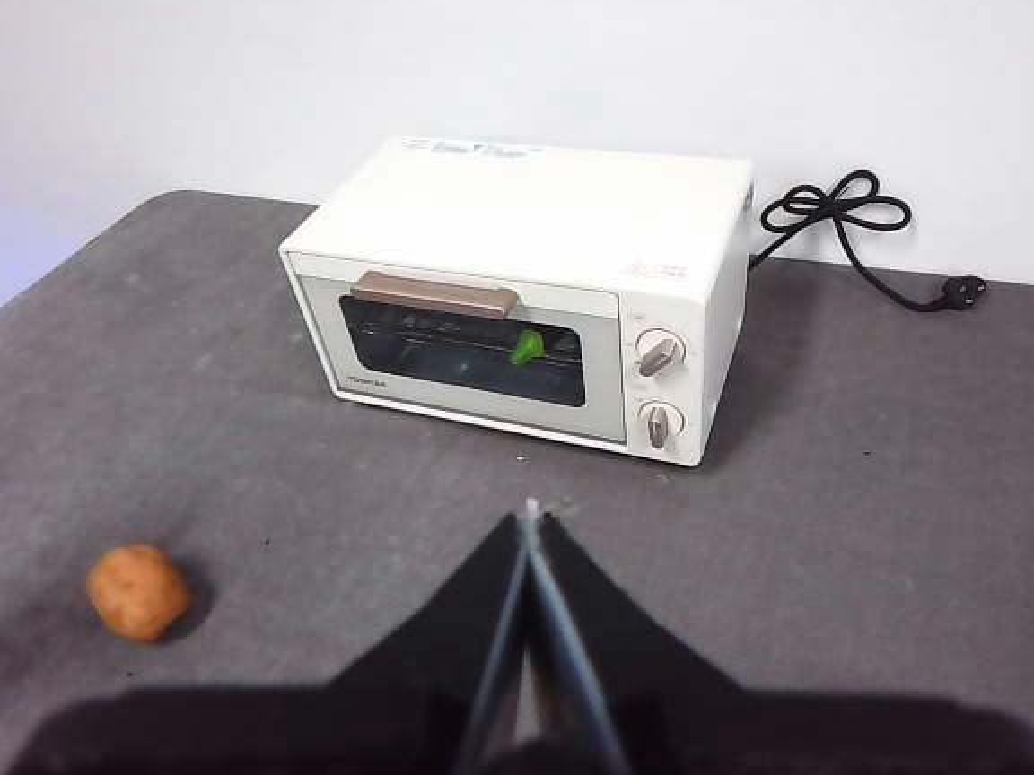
| the potato breadth (millimetres) | 77 |
| distance from camera to the potato (millimetres) | 605 |
